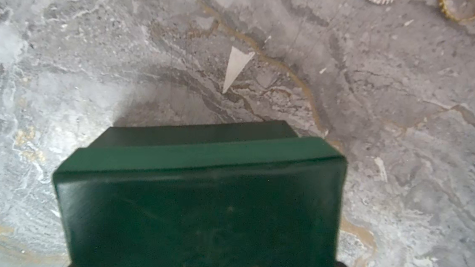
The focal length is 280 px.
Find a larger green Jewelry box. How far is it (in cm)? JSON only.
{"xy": [201, 213], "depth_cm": 8.3}
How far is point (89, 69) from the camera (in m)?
0.125
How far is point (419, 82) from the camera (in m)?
0.124
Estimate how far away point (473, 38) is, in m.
0.119
